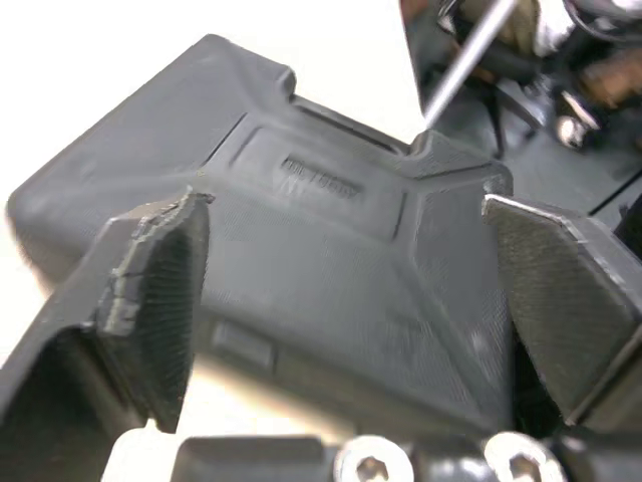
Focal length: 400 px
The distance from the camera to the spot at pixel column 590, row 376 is 66 millimetres.
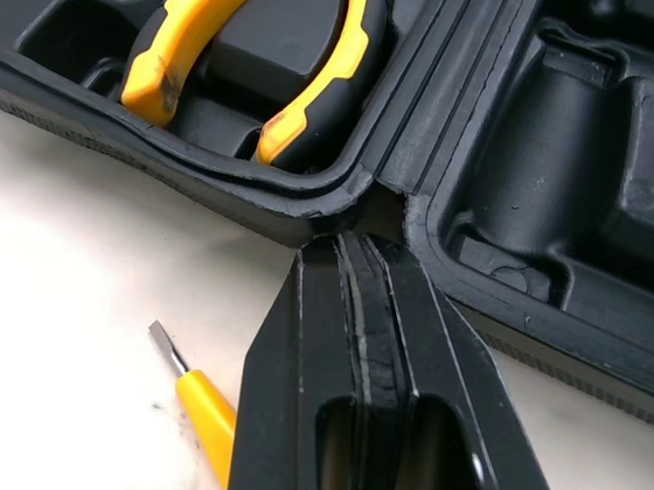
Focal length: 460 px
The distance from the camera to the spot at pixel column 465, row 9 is 119 millimetres.
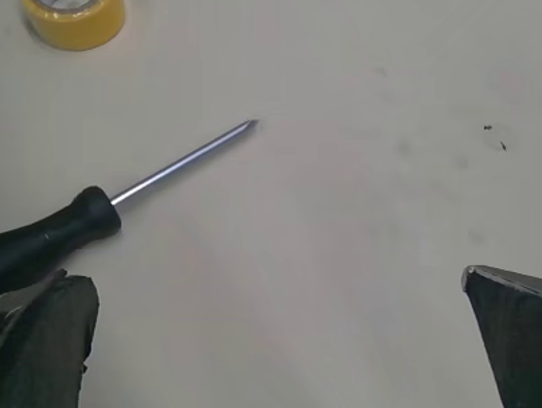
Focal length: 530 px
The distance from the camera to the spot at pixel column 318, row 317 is 186 millimetres.
